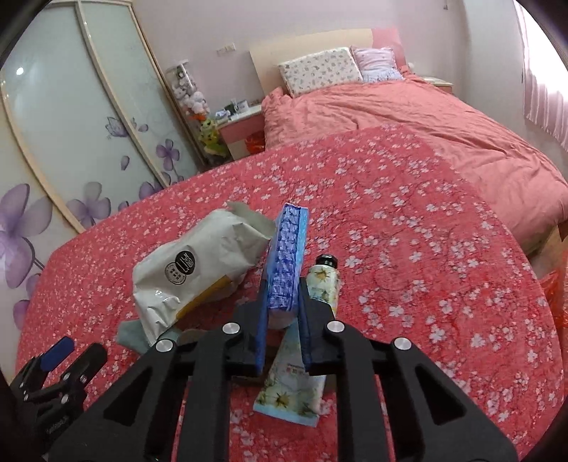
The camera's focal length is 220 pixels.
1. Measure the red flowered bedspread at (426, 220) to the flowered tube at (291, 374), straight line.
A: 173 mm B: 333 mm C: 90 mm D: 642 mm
A: 173 mm
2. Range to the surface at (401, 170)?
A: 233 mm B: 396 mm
A: 233 mm
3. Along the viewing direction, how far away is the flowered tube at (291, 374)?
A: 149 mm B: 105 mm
B: 105 mm
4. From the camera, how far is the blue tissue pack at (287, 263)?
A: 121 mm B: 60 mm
A: 121 mm
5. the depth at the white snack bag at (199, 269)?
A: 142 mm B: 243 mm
A: 142 mm
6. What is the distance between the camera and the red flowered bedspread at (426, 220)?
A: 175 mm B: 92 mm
A: 175 mm
